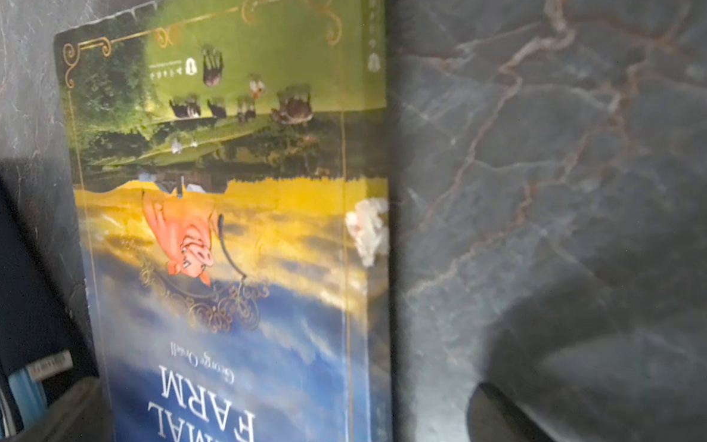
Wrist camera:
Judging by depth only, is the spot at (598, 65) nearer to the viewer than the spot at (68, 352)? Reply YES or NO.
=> YES
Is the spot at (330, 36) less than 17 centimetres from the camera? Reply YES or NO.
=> YES
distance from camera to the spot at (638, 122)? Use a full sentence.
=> From where the picture was taken, the spot at (638, 122) is about 9 centimetres away.
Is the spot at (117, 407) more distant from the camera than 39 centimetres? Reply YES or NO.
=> NO
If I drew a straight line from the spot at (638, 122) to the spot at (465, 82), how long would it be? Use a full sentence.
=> The estimated distance from the spot at (465, 82) to the spot at (638, 122) is 3 centimetres.
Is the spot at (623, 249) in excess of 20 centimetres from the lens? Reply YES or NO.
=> NO
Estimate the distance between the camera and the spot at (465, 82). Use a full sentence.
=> In this image, the depth of the spot at (465, 82) is roughly 10 centimetres.
